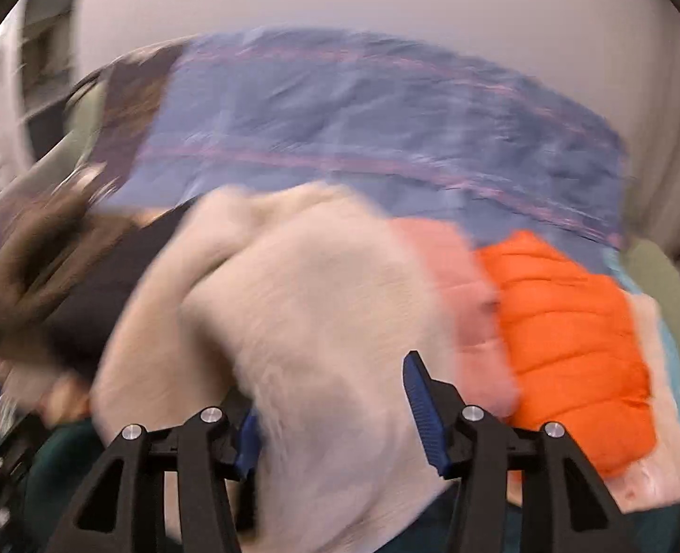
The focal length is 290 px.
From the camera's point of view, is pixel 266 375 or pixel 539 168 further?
pixel 539 168

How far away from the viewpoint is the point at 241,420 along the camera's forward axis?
0.080m

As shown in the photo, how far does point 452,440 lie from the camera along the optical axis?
0.222 feet

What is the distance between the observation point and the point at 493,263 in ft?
1.116

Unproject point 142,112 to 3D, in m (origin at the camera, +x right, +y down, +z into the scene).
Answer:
(-0.673, -0.563, 0.695)

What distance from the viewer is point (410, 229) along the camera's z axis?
1.135ft

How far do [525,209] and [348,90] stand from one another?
1.892ft

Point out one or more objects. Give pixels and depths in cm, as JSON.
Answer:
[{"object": "orange quilted jacket", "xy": [569, 347], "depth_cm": 21.7}, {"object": "pink cloth", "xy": [466, 304], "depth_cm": 22.7}]

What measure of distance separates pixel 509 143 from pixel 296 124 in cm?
58.7

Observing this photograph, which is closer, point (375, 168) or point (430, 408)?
point (430, 408)

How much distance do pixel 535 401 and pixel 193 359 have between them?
26.2 cm

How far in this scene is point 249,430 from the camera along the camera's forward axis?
8.1 cm

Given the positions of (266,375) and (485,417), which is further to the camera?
(266,375)

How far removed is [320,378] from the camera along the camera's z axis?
11.7cm

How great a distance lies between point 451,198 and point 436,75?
36.8 centimetres

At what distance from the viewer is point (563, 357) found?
0.211m

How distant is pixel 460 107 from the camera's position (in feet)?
2.110

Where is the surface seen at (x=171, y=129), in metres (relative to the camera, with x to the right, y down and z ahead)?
(-0.493, -0.435, 0.667)
